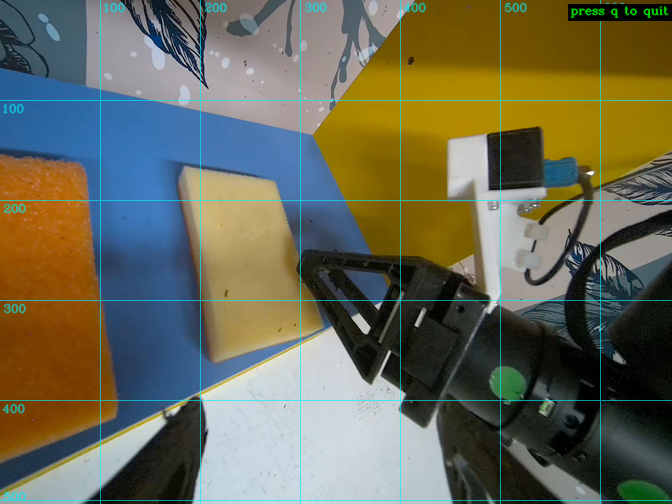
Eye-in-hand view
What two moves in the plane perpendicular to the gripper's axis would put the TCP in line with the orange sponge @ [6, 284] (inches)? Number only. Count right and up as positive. (-4.7, 1.1)
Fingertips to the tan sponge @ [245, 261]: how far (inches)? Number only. 4.2
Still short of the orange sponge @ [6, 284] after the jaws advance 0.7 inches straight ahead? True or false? True.
